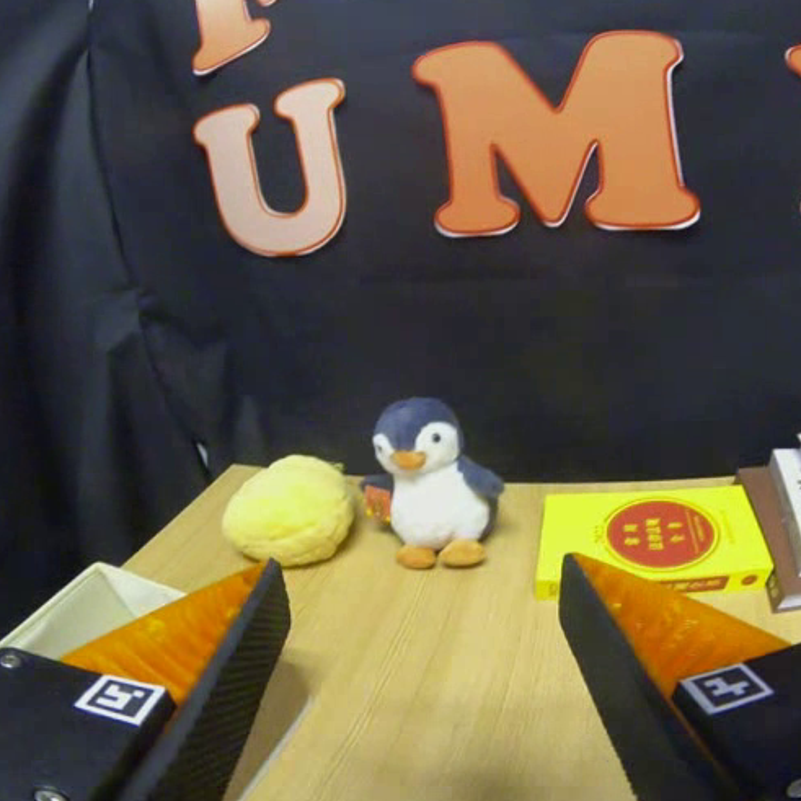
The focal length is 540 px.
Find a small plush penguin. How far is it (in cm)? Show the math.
Position in the image: (433, 482)
Opposite edges: (391, 493), (493, 471)
Size in pixels = √((493 - 391)² + (493 - 471)²) = 104 px
Actual size ≈ 12.5 cm
Distance = focal length × actual size / size in pixels = 540 × 12.5 / 104 = 64.9 cm
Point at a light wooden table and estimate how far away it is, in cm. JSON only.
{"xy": [415, 739], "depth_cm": 34.7}
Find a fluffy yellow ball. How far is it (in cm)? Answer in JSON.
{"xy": [287, 508], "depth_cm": 60.1}
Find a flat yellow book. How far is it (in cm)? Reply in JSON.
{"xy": [654, 539], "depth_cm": 51.7}
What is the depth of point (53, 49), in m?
0.779
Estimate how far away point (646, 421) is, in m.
0.736
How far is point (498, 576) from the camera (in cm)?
55.5
